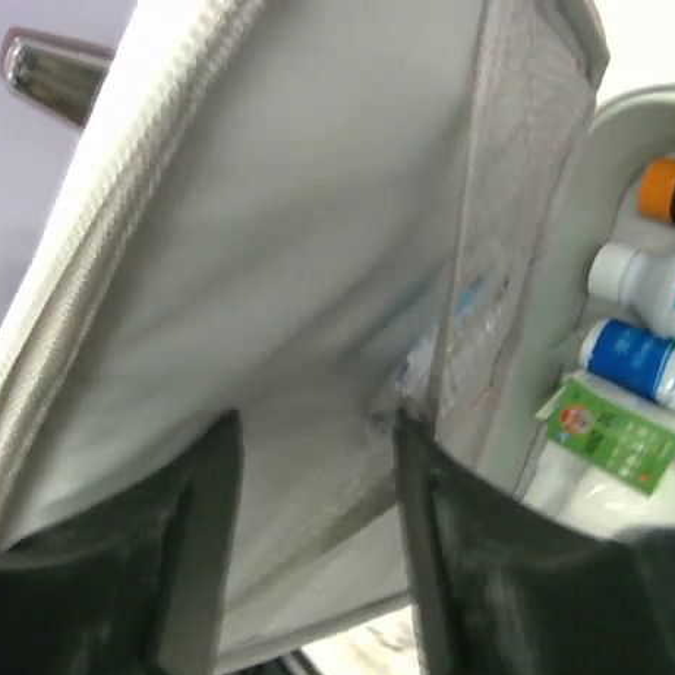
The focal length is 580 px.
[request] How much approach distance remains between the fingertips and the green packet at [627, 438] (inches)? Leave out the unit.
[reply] 2.4
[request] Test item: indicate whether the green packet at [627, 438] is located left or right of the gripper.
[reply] right
